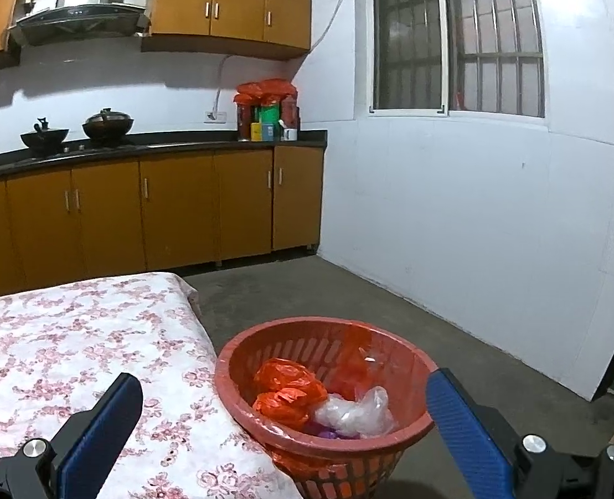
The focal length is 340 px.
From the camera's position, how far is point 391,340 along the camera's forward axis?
0.486 metres

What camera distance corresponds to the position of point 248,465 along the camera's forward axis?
250 mm

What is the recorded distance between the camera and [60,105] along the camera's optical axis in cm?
165.2

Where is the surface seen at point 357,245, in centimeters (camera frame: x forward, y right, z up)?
(207.0, 31.0, 2.5)

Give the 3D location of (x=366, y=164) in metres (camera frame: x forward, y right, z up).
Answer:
(1.913, 0.346, 0.490)

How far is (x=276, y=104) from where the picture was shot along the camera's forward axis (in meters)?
2.273

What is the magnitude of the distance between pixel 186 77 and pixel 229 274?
56.35 inches

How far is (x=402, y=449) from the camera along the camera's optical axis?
278 millimetres

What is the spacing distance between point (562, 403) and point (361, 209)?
1483 millimetres

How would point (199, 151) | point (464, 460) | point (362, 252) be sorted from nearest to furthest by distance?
1. point (464, 460)
2. point (199, 151)
3. point (362, 252)

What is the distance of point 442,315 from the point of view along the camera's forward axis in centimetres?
158.4

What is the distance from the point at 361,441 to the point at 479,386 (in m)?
1.047

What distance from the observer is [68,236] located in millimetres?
1477

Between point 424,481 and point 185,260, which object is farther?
point 185,260

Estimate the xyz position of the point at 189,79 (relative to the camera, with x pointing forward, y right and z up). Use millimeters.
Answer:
(2118, -809, 1228)

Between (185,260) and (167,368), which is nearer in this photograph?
(167,368)

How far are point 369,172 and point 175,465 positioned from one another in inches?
72.77

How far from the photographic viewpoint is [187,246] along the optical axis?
188.9 cm

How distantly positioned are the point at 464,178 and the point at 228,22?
1.688m

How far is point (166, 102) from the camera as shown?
207.3cm

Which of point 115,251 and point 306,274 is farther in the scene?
point 306,274

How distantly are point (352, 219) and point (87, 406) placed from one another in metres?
1.896

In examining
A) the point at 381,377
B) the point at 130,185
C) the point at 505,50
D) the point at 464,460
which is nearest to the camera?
the point at 464,460
